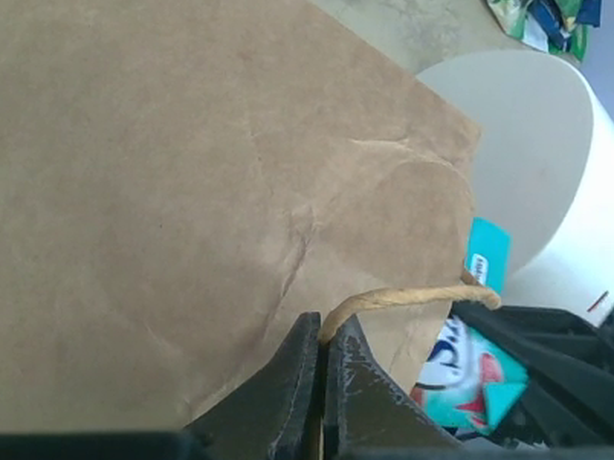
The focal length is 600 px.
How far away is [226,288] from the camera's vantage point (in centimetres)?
18.2

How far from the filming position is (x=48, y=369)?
16.5 cm

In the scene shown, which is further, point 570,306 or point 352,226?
point 570,306

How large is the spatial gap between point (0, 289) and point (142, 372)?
0.044m

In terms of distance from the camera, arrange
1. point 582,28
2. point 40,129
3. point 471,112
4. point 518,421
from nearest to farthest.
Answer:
point 40,129 → point 518,421 → point 471,112 → point 582,28

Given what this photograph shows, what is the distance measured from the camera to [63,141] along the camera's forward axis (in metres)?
0.180

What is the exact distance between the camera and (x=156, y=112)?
19.0 cm

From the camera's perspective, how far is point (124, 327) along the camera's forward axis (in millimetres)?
173

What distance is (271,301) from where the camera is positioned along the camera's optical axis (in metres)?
0.184

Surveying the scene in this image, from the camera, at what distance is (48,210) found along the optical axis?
0.175m

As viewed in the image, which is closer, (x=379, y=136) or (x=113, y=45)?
(x=113, y=45)

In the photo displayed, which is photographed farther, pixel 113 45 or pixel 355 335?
pixel 113 45

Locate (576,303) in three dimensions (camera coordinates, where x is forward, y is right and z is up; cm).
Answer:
(43.4, 20.5, -5.6)

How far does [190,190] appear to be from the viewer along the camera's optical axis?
0.187 m

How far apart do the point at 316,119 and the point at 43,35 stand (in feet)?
0.289

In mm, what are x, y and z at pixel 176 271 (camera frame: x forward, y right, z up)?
(180, -38, -12)

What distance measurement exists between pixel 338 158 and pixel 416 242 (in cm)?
3.9

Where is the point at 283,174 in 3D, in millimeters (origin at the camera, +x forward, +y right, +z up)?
(197, -7, 18)

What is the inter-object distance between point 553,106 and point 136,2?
1.086 feet

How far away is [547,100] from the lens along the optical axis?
1.416 ft

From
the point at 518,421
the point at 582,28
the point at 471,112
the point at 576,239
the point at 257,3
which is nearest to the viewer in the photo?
the point at 257,3

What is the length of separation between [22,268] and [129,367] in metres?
0.040

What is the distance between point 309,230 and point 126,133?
6.3 centimetres
